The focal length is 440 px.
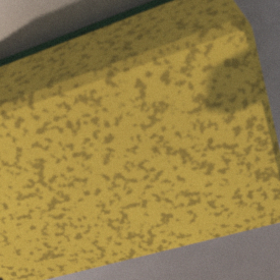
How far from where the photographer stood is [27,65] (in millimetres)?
124

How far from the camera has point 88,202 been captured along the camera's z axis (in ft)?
0.415

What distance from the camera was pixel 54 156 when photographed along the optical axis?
0.117 m

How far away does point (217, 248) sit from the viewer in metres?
0.195

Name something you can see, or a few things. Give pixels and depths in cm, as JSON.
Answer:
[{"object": "sponge", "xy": [102, 143], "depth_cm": 11.5}]

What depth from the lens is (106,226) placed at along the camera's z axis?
13.2 cm

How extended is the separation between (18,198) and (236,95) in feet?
0.220

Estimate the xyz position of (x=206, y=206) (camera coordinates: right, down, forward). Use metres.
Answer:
(0.019, 0.019, 0.129)

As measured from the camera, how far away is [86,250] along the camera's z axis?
0.454ft

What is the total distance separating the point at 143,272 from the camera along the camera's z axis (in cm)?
20.3

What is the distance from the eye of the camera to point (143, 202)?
0.127 m

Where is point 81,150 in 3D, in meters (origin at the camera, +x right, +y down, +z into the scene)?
(-0.016, 0.003, 0.116)
